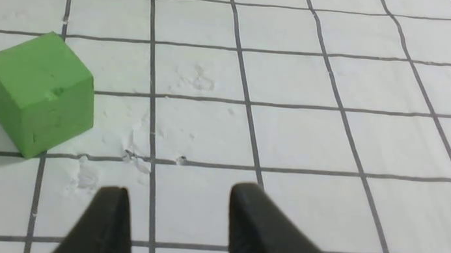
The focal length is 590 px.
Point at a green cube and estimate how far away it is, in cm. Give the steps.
Location: (40, 79)
Edges: (18, 45), (65, 140)
Apparent span = sqrt((65 - 18)^2 + (140 - 45)^2) = 106 px
Physical span: about 4.6 cm
Distance = focal length * physical span / apparent span = 590 * 4.6 / 106 = 25.6 cm
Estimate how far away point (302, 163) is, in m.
0.267
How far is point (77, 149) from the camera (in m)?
0.261
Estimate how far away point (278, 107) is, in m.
0.290
